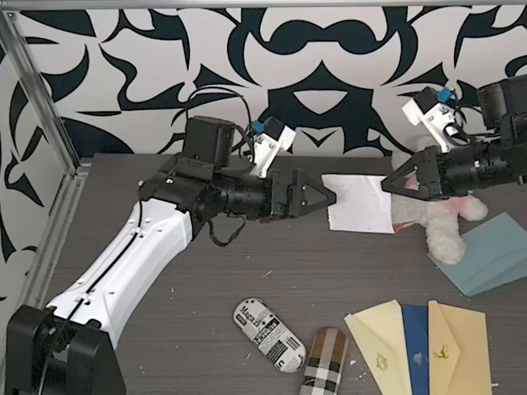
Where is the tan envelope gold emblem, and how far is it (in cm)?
(459, 380), 88.4 cm
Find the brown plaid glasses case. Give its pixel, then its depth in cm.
(320, 380), 86.2 cm
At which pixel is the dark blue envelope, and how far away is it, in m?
(416, 318), 0.957 m
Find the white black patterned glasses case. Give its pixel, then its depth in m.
(261, 325), 0.922 m
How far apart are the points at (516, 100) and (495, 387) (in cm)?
53.1
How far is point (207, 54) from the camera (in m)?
1.052
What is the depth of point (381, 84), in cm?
111.9
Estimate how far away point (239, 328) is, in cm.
94.0
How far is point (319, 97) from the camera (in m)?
1.138
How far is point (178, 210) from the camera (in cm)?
59.1
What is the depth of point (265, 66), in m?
1.079
